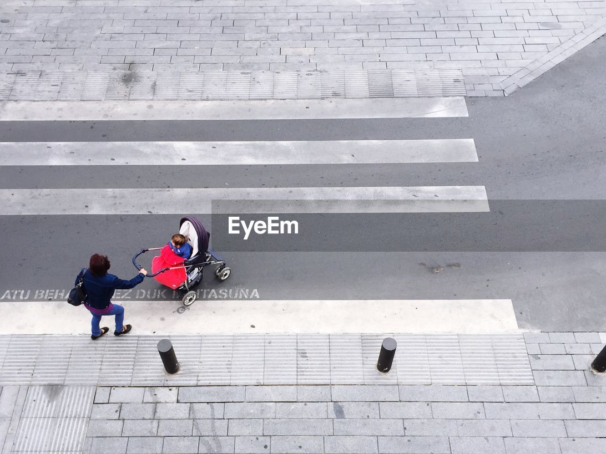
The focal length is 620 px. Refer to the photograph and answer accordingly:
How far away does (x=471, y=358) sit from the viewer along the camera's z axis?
8.17 m

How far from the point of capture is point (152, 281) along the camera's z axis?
9175 millimetres

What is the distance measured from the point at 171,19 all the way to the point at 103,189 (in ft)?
16.5

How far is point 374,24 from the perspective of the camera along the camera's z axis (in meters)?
13.2

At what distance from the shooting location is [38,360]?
8.23 meters

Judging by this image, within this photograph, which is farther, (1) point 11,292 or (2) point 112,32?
(2) point 112,32

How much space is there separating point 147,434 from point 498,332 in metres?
4.75

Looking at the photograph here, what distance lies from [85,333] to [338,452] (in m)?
3.76

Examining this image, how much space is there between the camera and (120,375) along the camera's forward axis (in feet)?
26.5

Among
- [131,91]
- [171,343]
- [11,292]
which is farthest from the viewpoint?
[131,91]

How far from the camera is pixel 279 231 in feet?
32.0

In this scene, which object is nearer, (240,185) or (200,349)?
(200,349)

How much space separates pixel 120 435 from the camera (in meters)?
7.56

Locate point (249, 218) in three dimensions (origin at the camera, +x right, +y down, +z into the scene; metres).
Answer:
(-0.85, -0.13, 9.92)

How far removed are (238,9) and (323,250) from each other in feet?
22.6

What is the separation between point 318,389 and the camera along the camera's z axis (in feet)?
25.9

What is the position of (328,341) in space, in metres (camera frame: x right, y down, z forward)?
(0.34, 1.54, 8.37)

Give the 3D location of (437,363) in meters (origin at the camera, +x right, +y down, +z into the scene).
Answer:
(1.76, 1.79, 8.14)

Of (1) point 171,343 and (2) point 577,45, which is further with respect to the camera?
(2) point 577,45

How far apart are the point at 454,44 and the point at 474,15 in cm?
114

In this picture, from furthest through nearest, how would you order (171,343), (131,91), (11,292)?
(131,91) → (11,292) → (171,343)

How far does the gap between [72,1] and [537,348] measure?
12.0 m

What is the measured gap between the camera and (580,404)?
7.71m
